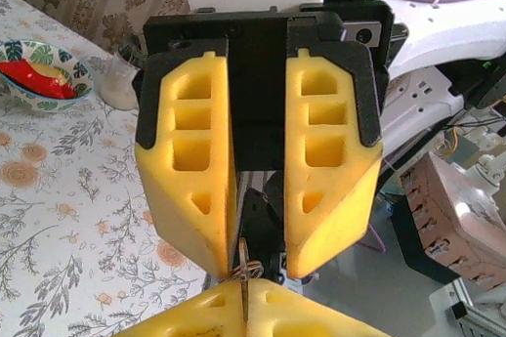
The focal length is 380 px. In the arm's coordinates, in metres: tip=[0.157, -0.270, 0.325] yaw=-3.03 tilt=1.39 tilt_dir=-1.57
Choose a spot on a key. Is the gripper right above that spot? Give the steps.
Key: at (244, 288)
Where the gripper would land: below the picture
Gap right in the picture ≈ -0.005 m
Gap up in the picture ≈ -0.003 m
Picture right, in the arm's axes = (cos(yaw), sin(yaw)) = (cos(-3.03), sin(-3.03)) = (-0.994, -0.111)
Picture up, in the arm's axes = (-sin(yaw), cos(yaw)) = (0.111, -0.994)
Move = gap right · picture right + gap up · picture up = -0.005 · (-0.994, -0.111) + (-0.003) · (0.111, -0.994) = (0.005, 0.004) m
Goal = tip + move = (0.157, -0.270) + (0.005, 0.004) = (0.162, -0.266) m
Length of the move = √(0.005² + 0.004²) = 0.006 m
Lined up (within 0.02 m)? 0.006 < 0.02, so yes
